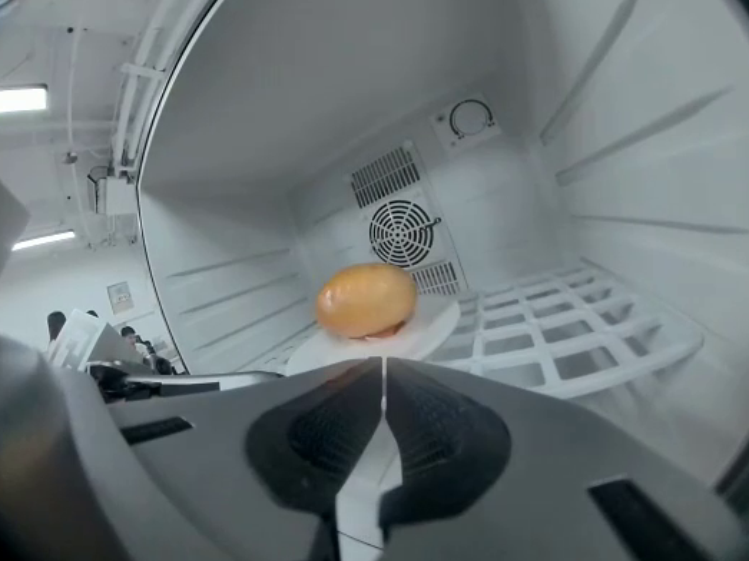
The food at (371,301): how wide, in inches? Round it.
About 2 in
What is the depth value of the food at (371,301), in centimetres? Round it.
About 16 cm
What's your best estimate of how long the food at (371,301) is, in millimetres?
About 80 mm
